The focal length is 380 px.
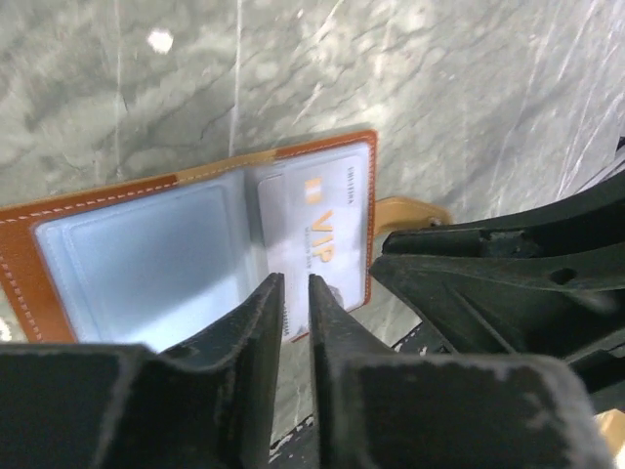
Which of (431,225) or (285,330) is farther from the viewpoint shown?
(431,225)

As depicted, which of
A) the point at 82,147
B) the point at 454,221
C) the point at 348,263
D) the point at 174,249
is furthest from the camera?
the point at 454,221

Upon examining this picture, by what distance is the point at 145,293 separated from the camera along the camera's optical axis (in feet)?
0.45

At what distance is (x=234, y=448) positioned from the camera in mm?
68

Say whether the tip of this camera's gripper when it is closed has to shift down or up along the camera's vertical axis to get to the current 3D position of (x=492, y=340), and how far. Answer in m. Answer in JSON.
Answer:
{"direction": "down", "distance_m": 0.027}

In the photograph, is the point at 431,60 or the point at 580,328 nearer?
the point at 580,328

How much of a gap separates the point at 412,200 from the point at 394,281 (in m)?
0.06

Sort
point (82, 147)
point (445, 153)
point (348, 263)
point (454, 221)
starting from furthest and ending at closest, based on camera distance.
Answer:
point (454, 221)
point (445, 153)
point (348, 263)
point (82, 147)

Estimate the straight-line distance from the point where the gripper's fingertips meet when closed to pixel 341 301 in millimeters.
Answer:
61

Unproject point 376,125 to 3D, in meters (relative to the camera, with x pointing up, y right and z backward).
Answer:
(0.056, 0.033, -0.192)

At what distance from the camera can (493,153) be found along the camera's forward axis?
272 millimetres

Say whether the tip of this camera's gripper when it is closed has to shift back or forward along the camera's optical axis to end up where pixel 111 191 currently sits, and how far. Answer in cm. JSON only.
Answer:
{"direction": "back", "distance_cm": 2.4}

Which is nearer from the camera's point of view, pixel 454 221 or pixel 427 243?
pixel 427 243

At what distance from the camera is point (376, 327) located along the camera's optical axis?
0.26 metres

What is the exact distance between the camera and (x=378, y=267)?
0.18 metres

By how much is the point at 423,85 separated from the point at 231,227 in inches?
5.09

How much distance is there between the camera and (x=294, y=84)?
0.509 ft

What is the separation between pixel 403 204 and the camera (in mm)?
217

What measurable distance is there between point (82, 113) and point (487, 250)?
0.17 meters

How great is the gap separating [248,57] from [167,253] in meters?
0.08

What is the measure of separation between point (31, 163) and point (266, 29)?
0.09 m

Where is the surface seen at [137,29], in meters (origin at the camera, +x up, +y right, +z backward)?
(0.063, -0.053, -0.116)

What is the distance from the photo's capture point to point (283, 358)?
0.692 ft

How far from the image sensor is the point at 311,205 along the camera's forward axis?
6.77 inches

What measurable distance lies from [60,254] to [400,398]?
0.397 feet

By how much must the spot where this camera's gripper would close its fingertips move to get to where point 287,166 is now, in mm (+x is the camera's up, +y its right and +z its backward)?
(48, -11, -10)

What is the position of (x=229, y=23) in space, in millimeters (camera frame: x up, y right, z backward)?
(74, -29, -131)
